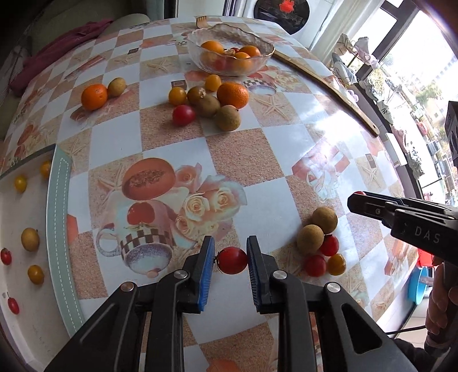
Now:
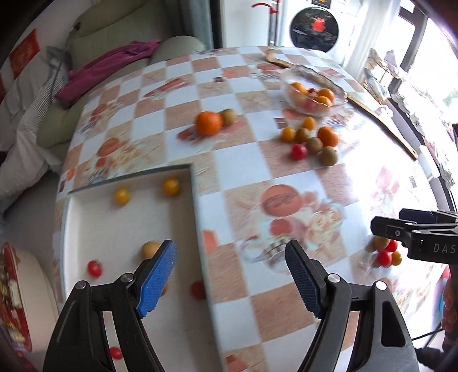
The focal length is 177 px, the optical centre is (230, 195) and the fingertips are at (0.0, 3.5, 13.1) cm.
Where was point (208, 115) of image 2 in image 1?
[93, 88]
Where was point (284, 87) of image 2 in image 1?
[192, 47]
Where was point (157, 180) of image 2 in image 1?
[39, 164]
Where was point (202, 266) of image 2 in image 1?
[50, 259]
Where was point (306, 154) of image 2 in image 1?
[194, 117]
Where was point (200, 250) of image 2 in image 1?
[48, 240]
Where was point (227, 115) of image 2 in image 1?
[115, 85]
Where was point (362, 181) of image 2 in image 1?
[287, 152]
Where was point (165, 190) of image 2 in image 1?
[44, 175]
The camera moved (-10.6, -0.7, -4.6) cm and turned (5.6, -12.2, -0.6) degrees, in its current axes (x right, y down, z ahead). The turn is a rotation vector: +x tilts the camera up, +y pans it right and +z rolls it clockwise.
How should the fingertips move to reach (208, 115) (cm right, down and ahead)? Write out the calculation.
Same point in image 1: (93, 88)
Lens distortion: too large to triangulate
Depth by eye ≈ 22.9 cm
Right of the camera ≈ -3.1 cm
Down from the camera ≈ -11.2 cm
From the fingertips = (right, down, depth) - fingertips = (-3.1, -11.2, 22.9) - (0.0, 3.5, 13.1) = (-3.1, -14.7, 9.8) cm
Would the fingertips close on that exact spot? no
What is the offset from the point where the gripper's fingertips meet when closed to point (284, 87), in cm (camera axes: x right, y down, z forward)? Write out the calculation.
Same point in image 1: (192, 47)
Lens distortion: too large to triangulate
Depth by eye ≈ 24.5 cm
Right of the camera ≈ 9.0 cm
Down from the camera ≈ -18.0 cm
From the fingertips = (right, down, depth) - fingertips = (9.0, -18.0, 24.5) - (0.0, 3.5, 13.1) = (9.0, -21.5, 11.4) cm
Would the fingertips close on that exact spot? no
